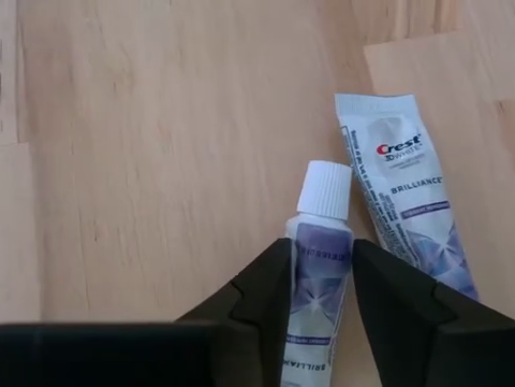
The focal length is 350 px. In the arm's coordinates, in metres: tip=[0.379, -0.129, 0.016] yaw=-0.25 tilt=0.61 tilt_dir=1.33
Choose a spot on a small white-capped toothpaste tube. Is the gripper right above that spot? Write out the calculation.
Small white-capped toothpaste tube: pixel (317, 274)
Spot straight below the gripper: (324, 257)
Offset right in the picture: about -0.003 m
Offset up in the picture: about -0.005 m
Picture right, in the arm's axes = (cos(yaw), sin(yaw)) = (cos(-0.25), sin(-0.25)) = (0.969, -0.247)
Picture up, in the arm's axes = (-sin(yaw), cos(yaw)) = (0.247, 0.969)
Move = offset right * picture right + offset up * picture up = -0.003 * (0.969, -0.247) + (-0.005) * (0.247, 0.969) = (-0.004, -0.004) m
Goal = tip + move = (0.379, -0.129) + (-0.004, -0.004) = (0.375, -0.133) m
Distance to move = sqrt((-0.004)^2 + (-0.004)^2) = 0.006 m
Lined up (within 0.02 m)? 0.006 < 0.02, so yes
